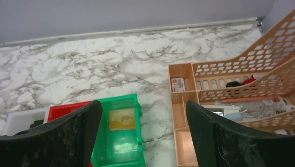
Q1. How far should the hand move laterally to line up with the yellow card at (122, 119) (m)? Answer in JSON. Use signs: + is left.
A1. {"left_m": 0.069}

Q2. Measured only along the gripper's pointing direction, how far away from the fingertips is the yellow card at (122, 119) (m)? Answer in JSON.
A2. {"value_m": 0.119}

